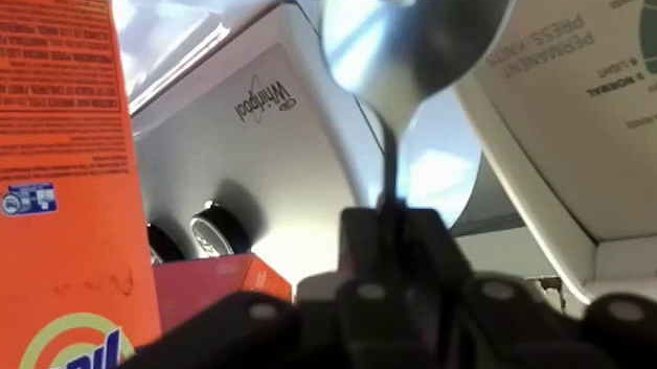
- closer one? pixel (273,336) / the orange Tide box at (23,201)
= pixel (273,336)
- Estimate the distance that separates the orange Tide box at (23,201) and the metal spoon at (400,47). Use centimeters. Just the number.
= 21.7
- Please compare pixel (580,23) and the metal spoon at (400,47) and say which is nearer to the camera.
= metal spoon at (400,47)
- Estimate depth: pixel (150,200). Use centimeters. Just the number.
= 62.3
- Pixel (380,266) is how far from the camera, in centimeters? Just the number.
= 14.0
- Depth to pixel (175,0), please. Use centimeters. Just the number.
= 38.6
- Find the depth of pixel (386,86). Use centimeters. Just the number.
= 15.3
